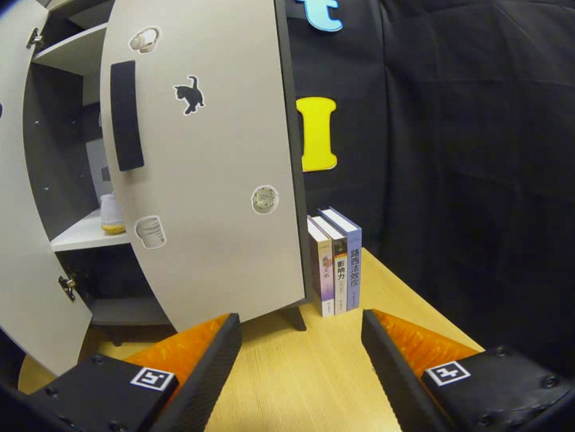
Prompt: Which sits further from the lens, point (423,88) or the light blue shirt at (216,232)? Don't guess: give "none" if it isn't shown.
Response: none

